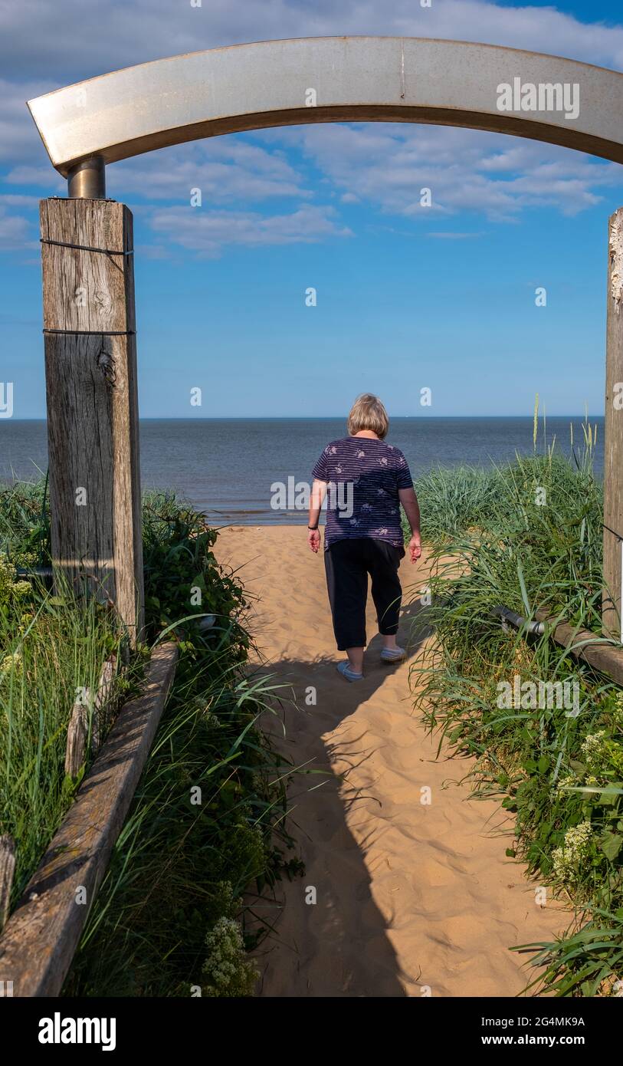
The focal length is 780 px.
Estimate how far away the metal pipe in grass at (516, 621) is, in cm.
435.2
